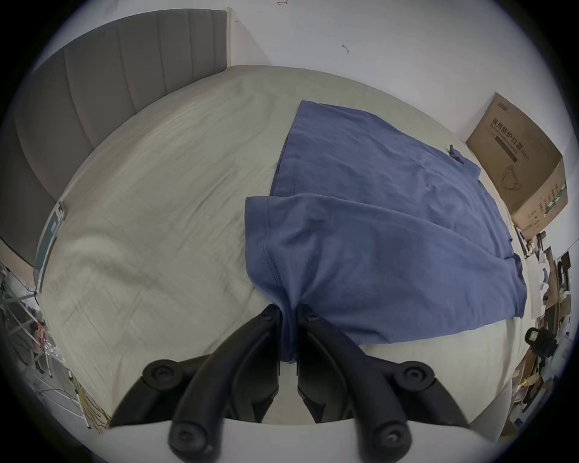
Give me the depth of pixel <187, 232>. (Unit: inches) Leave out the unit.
5.2

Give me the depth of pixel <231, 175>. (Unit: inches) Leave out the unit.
6.6

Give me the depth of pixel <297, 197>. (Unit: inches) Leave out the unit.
6.8

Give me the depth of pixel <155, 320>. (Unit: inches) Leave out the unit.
3.7

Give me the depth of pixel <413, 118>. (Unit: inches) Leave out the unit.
16.5

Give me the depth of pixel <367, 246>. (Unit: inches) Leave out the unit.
6.3

